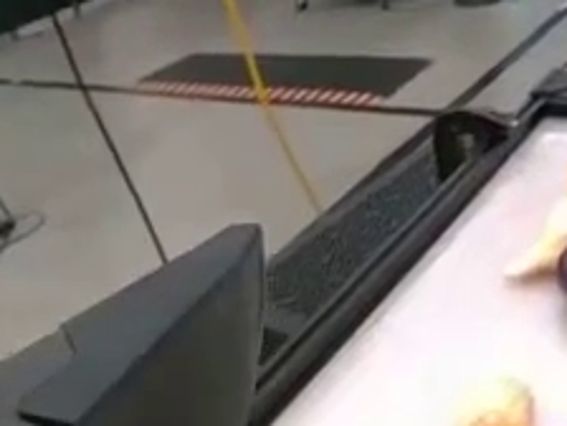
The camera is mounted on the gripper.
### How far away from the viewer does the spot at (99, 287) sit? Measure in cm. A rough figure will do. Spell it out.
Two hundred forty-nine centimetres.

### what is distance of the spot at (13, 264) to the camera
Measure in cm. A rough figure will do. Spell it out.
Two hundred seventy-six centimetres.

### Please report the distance between the lens and the spot at (337, 191). Measure in cm. A rough figure will do. Spell it out.
Two hundred sixty-six centimetres.

